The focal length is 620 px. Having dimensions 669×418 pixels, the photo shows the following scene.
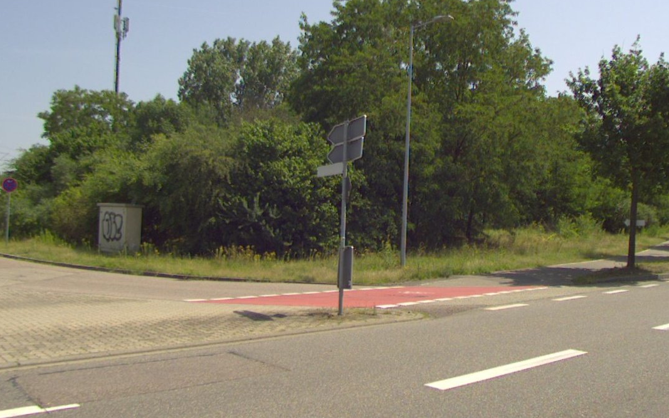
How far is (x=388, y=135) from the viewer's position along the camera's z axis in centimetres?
2713

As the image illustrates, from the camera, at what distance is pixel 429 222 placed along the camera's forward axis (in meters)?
32.2

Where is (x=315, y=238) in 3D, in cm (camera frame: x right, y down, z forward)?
(-70, 109, 2384)

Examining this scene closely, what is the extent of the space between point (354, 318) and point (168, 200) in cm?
1520

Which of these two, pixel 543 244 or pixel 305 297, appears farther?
pixel 543 244

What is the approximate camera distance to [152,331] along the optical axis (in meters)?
9.06

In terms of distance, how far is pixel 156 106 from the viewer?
116 ft

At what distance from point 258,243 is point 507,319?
14780mm

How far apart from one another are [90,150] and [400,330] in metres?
30.7

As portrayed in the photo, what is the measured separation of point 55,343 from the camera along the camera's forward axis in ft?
26.4

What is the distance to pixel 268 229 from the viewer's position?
75.5ft

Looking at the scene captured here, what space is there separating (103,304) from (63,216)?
19109 mm

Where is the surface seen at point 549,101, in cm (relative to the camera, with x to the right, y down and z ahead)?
(1150, -551, 3336)

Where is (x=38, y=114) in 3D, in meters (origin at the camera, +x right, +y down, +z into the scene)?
(-18.86, -5.78, 40.17)

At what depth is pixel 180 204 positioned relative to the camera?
24.3 meters

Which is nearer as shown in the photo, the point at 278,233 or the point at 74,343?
the point at 74,343

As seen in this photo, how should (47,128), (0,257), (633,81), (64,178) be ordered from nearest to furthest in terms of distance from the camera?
(633,81), (0,257), (64,178), (47,128)

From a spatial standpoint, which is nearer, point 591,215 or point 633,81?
point 633,81

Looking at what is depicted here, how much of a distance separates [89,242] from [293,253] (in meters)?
11.1

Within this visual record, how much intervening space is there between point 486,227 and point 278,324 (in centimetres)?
2672

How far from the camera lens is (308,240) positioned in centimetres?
2432

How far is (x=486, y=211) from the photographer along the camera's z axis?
34948 millimetres

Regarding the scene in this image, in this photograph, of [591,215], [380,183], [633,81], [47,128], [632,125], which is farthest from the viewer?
[591,215]
